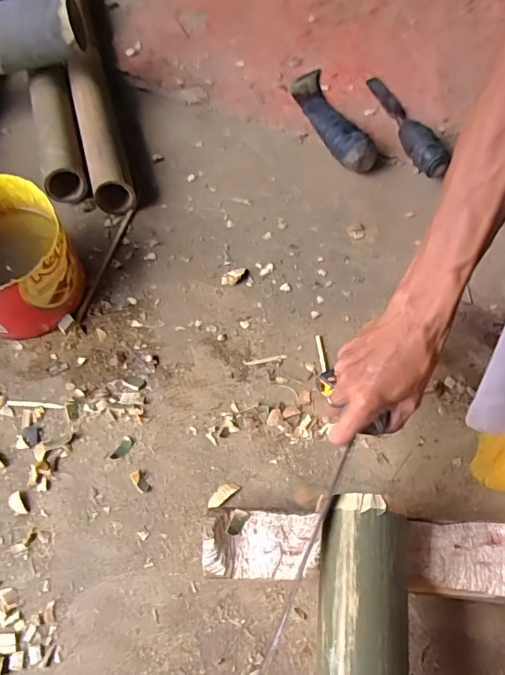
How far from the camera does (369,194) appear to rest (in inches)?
26.37

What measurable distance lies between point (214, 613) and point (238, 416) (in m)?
0.203

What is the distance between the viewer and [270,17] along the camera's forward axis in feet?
2.735

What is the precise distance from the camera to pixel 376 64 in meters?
0.771

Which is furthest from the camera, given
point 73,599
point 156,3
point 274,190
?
point 156,3

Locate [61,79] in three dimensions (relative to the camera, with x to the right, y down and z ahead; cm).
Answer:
(-25.6, -33.5, 73.5)

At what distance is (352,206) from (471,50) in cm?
30.5

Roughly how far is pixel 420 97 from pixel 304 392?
0.447 m

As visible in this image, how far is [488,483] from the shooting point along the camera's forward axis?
475 mm

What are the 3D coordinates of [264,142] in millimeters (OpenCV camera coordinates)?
(16, -253, 725)

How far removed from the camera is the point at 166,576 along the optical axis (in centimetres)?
44.6

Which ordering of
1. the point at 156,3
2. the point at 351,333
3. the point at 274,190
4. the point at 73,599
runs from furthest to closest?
the point at 156,3 → the point at 274,190 → the point at 351,333 → the point at 73,599

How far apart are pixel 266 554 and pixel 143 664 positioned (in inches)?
6.18

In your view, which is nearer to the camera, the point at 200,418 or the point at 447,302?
the point at 447,302

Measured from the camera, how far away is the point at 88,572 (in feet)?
1.471

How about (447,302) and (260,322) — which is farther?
(260,322)

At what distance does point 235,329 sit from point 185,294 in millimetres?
80

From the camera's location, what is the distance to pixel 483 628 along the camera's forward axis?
1.363 feet

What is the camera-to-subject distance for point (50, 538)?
46.6cm

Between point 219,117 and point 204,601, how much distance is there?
2.076ft

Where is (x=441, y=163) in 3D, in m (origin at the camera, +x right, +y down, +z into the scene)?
(0.230, -0.203, 0.647)

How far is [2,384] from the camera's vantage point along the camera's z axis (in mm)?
560

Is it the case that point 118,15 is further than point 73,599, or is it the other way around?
point 118,15
